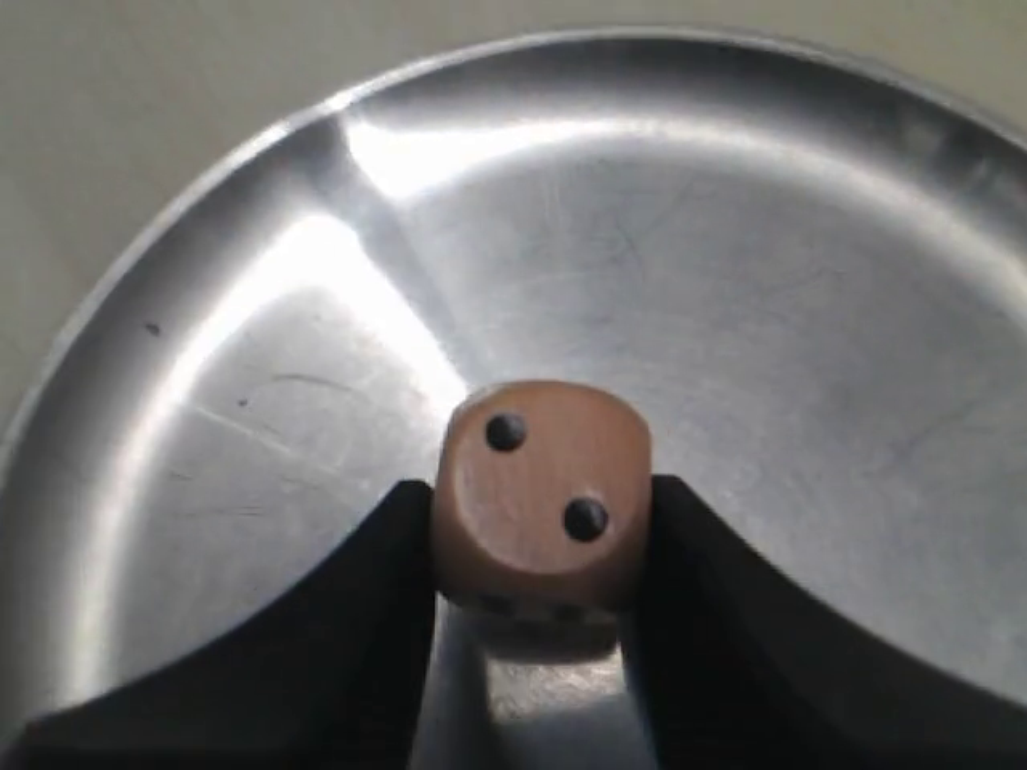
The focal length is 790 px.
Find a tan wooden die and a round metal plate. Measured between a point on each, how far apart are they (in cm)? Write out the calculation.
Tan wooden die: pixel (543, 499), depth ≈ 10.1 cm
Round metal plate: pixel (771, 273), depth ≈ 16.6 cm
Difference in the image plane ≈ 6.1 cm
Depth difference = 16.6 − 10.1 = 6.5 cm
Distance = √(difference in the image plane² + depth difference²) = √(6.1² + 6.5²) = 8.9 cm
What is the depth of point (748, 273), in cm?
16.6
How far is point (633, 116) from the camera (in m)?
0.181
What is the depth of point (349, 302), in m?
0.170
